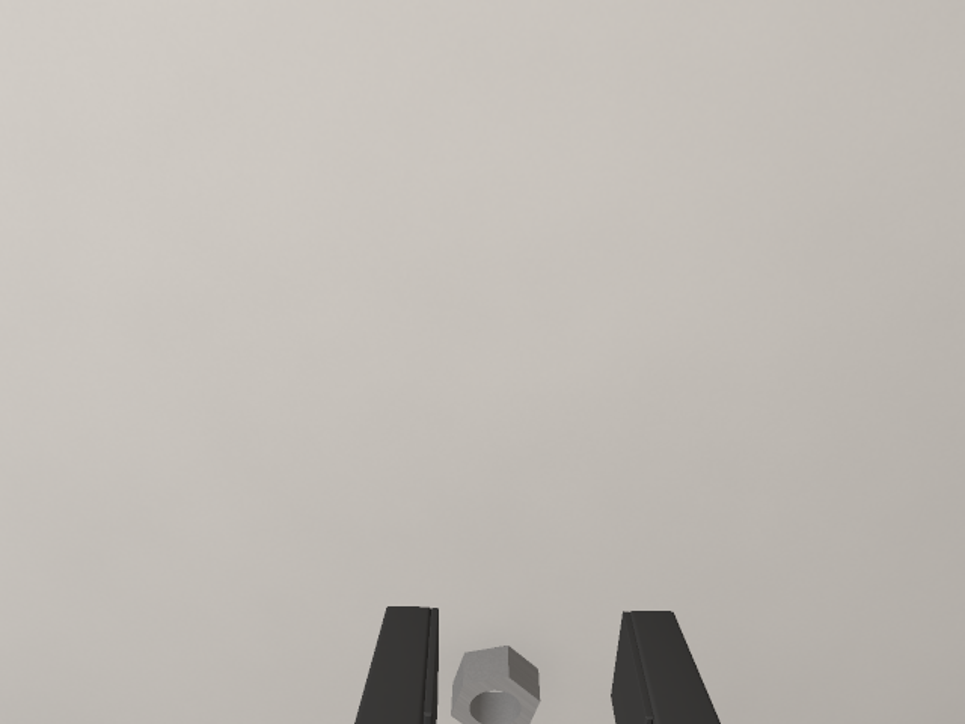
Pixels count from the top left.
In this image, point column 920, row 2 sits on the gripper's right.
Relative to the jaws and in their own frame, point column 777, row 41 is 1 inch to the right, 3 inches up and 1 inch forward.
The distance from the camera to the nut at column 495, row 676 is 6 inches.
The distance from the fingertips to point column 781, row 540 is 2 inches.
